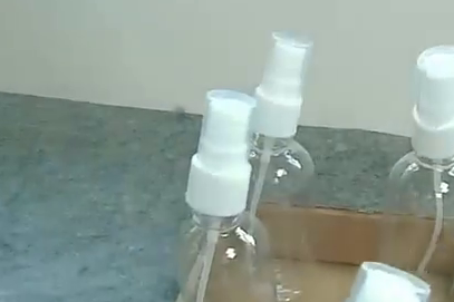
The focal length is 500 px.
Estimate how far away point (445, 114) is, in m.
0.196
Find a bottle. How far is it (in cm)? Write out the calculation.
Pixel: (224, 256)
Opposite edges: (181, 248), (267, 238)
Span in pixels = sqrt((267 - 181)^2 + (248 - 238)^2) = 87 px
Physical span: about 3.7 cm
Distance = focal length * physical span / span in pixels = 500 * 3.7 / 87 = 21.3 cm
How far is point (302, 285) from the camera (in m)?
0.298
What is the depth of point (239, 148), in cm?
17.9
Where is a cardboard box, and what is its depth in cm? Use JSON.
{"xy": [344, 236], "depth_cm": 30.0}
